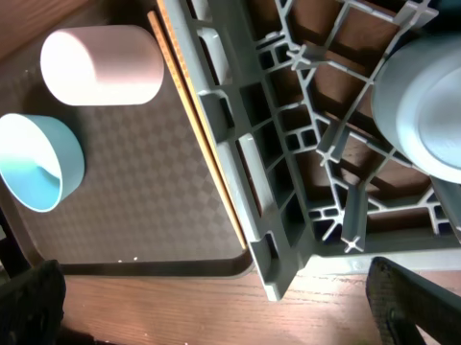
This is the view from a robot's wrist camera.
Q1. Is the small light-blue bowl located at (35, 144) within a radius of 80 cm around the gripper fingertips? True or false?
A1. True

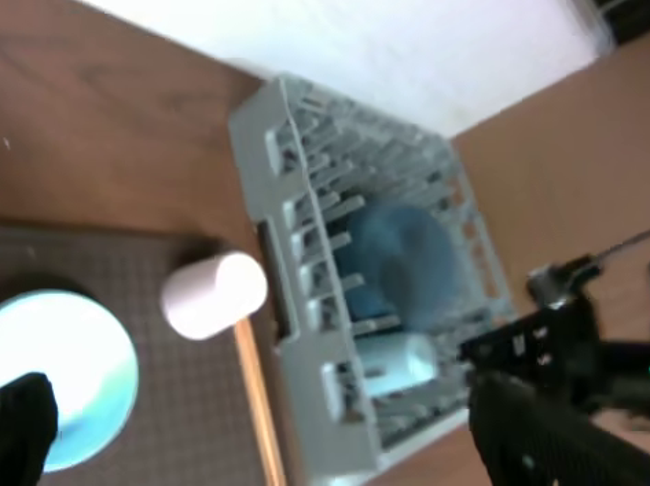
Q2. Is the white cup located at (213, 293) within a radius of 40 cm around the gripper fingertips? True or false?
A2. True

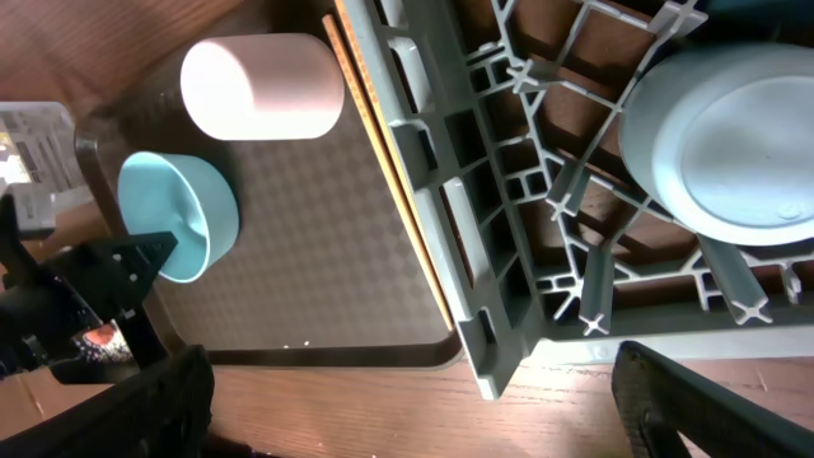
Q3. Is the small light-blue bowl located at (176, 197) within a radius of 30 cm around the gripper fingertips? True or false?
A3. False

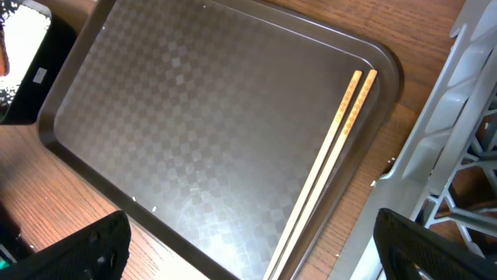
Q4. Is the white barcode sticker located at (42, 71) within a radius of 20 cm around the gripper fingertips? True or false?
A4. False

